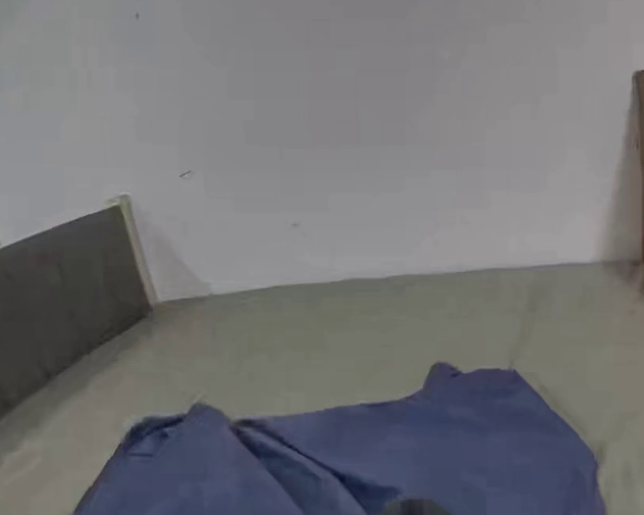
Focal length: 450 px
**Question:** How far off is the surface at (206,290) from whoever took this picture? Report lengths in metres. Leave out the unit.
**Answer:** 1.440

**Question:** How much more distant than the surface at (578,426) is the surface at (556,131)? Report lengths in metres. Leave out the unit.
**Answer:** 0.522

**Question:** I need to know which is nearer the camera, the surface at (544,407) or the surface at (529,254).
**Answer:** surface at (544,407)

**Question:** How far away does the surface at (293,132) sit from the point where this was shot? Report lengths in metres. Leave out the unit.
**Answer:** 1.197

**Question:** Distance from camera to the surface at (258,44): does it exceed 2 m? True or false?
**Answer:** false

